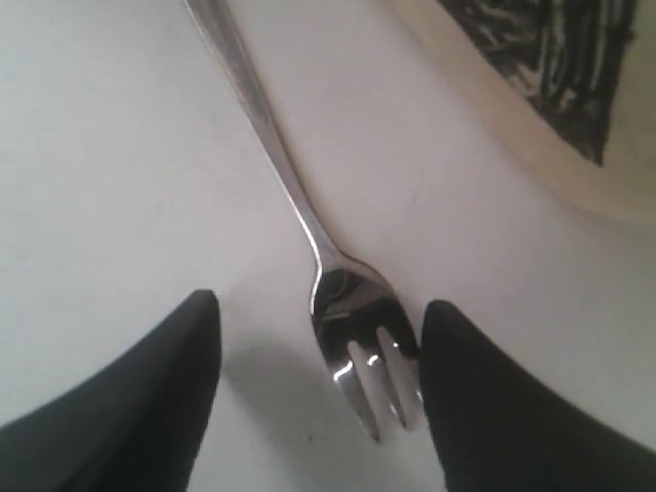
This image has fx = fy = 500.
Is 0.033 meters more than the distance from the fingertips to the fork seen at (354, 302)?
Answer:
yes
